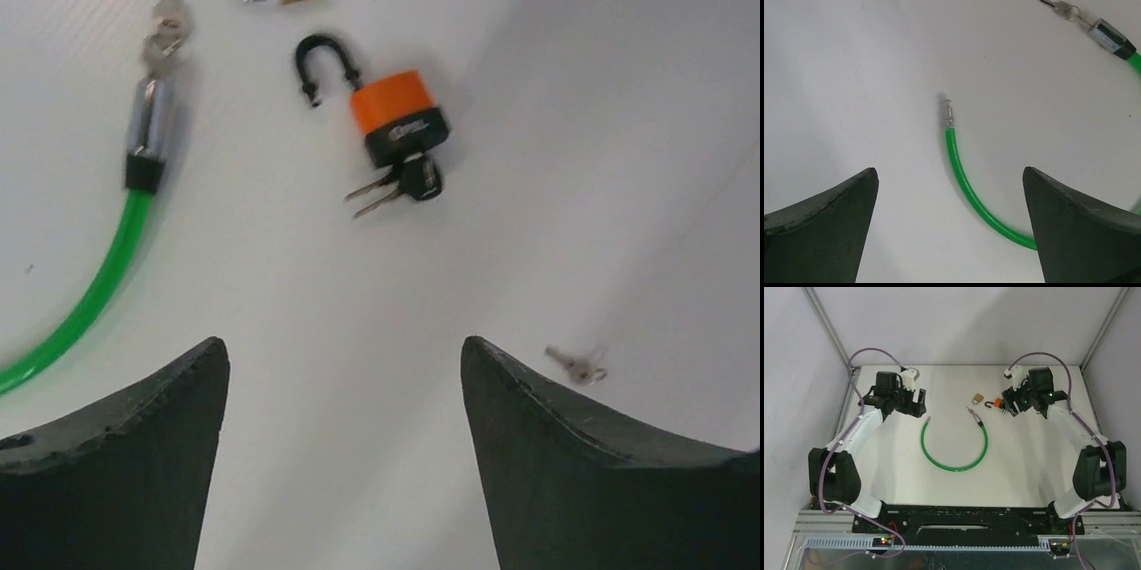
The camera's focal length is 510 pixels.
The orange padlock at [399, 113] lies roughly 170 mm from the fingertips.
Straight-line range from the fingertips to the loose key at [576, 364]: 225 mm.
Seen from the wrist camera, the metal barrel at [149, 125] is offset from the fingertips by 102 mm left.
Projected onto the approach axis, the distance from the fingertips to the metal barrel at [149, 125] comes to 154 mm.
